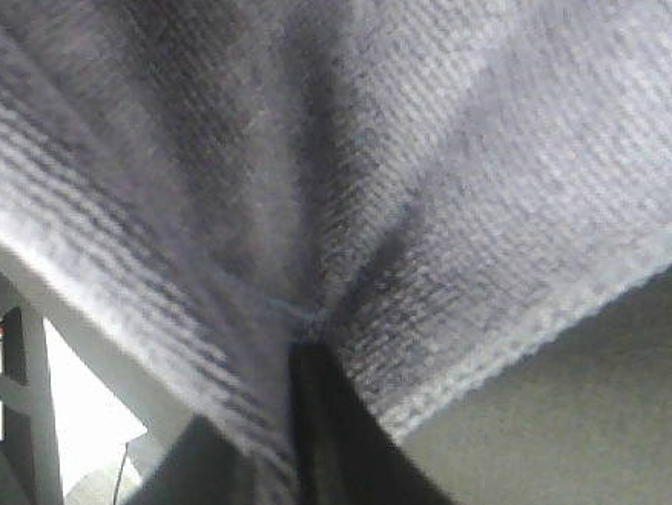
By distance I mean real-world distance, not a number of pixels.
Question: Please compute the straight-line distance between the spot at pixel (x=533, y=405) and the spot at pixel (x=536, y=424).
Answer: 0.5 centimetres

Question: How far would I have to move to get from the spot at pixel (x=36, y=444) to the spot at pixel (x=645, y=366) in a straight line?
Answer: About 39.3 centimetres apart.

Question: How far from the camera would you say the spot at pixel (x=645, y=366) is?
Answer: 14.2 centimetres or so.

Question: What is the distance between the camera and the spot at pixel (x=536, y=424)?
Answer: Maybe 16.1 centimetres.

